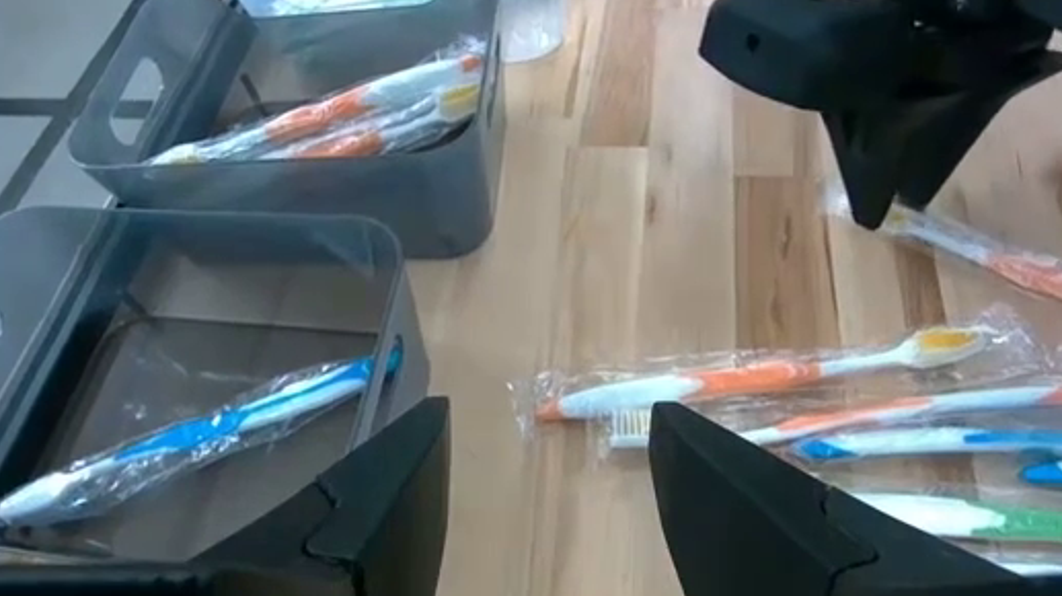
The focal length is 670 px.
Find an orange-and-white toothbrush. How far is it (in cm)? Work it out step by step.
Position in the image: (941, 346)
Edges: (536, 414), (990, 338)
Size in the image = sqrt((990 - 536)**2 + (414 - 338)**2) = 460 px
True size ~ 19.3 cm
Depth = focal length * true size / size in the image = 670 * 19.3 / 460 = 28.1 cm
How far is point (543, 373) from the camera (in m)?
0.302
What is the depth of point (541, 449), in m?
0.284
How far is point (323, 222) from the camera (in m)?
0.267
